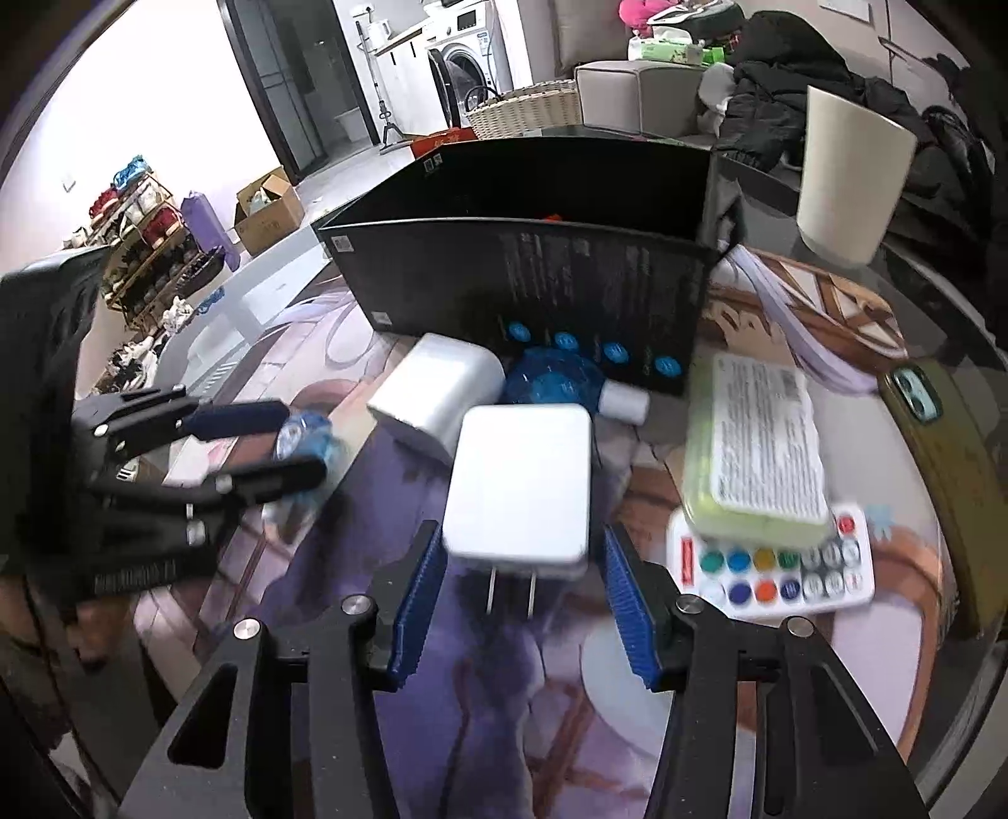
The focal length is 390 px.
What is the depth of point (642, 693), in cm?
10.1
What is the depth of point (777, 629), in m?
0.064
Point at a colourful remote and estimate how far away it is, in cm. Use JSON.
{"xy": [750, 581], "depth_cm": 10.9}
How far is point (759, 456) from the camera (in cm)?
11.2
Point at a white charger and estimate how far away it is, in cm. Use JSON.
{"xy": [520, 493], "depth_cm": 11.6}
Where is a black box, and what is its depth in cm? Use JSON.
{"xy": [572, 242], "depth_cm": 11.7}
